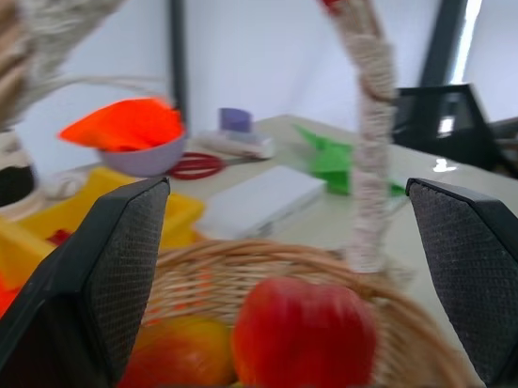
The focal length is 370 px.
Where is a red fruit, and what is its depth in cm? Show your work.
Location: (303, 333)
Edge pixels: (233, 332), (375, 332)
Apparent span = 375 - 233 = 142 px
True span ≈ 6.5 cm
Depth = focal length × true span / apparent span = 370 × 6.5 / 142 = 16.9 cm
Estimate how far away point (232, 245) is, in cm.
23.0
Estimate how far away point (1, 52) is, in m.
0.089
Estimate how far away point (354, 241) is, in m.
0.195
